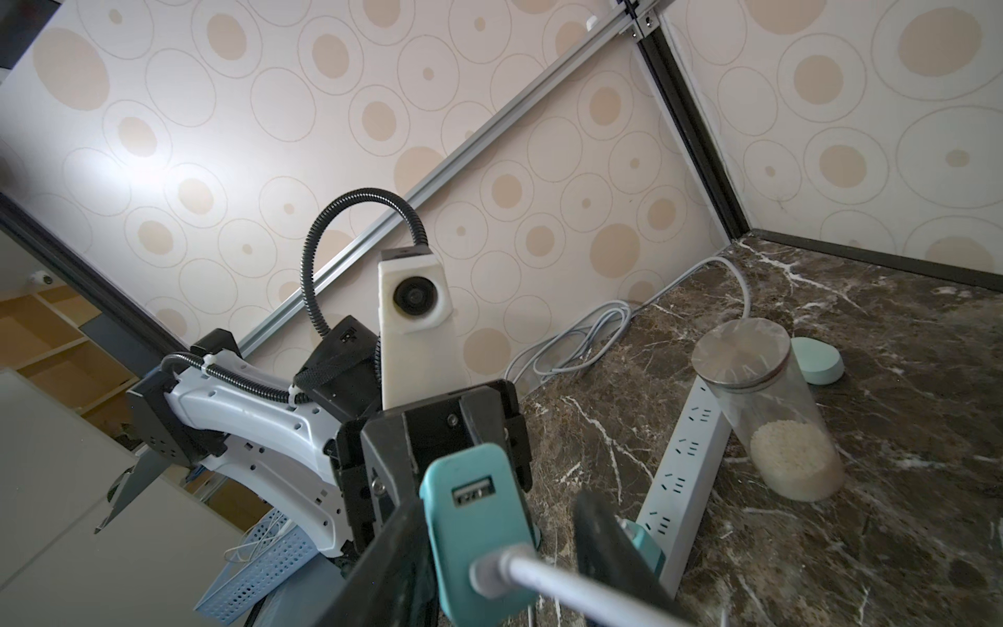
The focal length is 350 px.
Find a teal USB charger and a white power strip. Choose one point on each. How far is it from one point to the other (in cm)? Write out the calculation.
Teal USB charger: at (475, 517), depth ~ 9.7 cm
White power strip: at (674, 506), depth ~ 35.3 cm
Gap across the image ~ 22.4 cm
Depth gap = 35.3 - 9.7 = 25.6 cm
Total distance = sqrt(gap across the image**2 + depth gap**2) = sqrt(22.4**2 + 25.6**2) = 34.0 cm
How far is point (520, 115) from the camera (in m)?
0.60
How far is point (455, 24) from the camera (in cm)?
57.5
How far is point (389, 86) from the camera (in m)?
0.59
